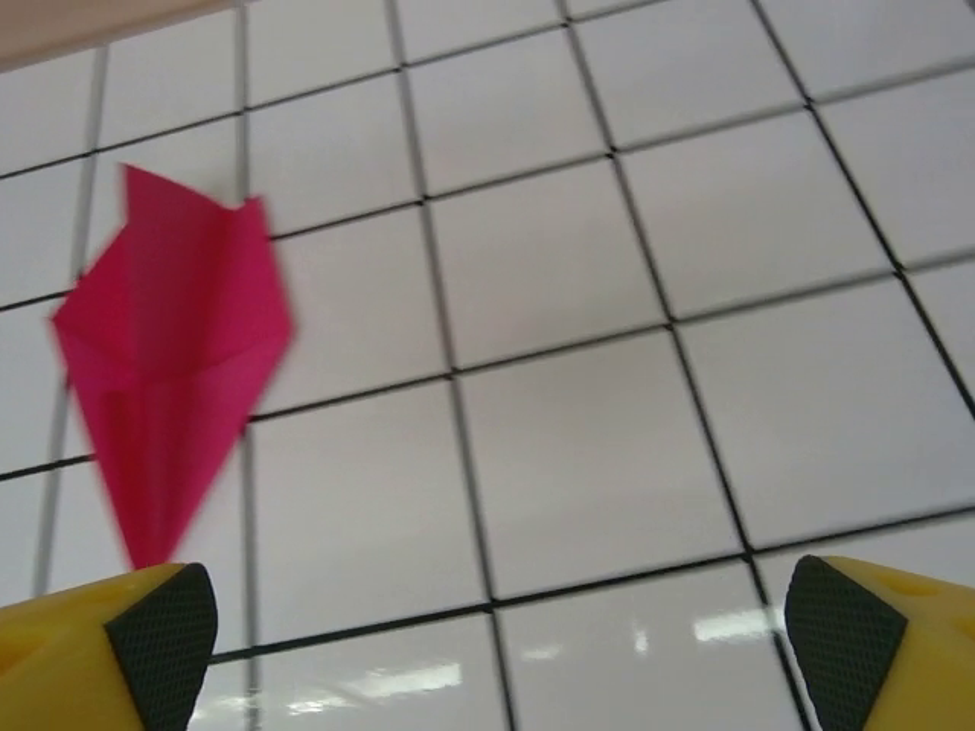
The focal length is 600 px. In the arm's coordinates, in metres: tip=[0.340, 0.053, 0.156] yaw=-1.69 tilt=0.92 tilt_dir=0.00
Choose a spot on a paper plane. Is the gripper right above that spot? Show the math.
Paper plane: pixel (172, 381)
Spot straight below the gripper: (563, 630)
Gap right in the picture ≈ -0.173 m
Gap up in the picture ≈ 0.110 m
Picture right, in the arm's axes = (cos(yaw), sin(yaw)) = (cos(-1.69), sin(-1.69)) = (-0.119, -0.993)
Picture up, in the arm's axes = (-sin(yaw), cos(yaw)) = (0.993, -0.119)
Move = gap right × picture right + gap up × picture up = -0.173 × (-0.119, -0.993) + 0.110 × (0.993, -0.119) = (0.130, 0.159) m
New position = tip + move = (0.340, 0.053) + (0.130, 0.159) = (0.470, 0.212) m
Distance to move = √(0.130² + 0.159²) = 0.205 m
Lined up (within 0.02 m)? 0.205 ≥ 0.02, so no
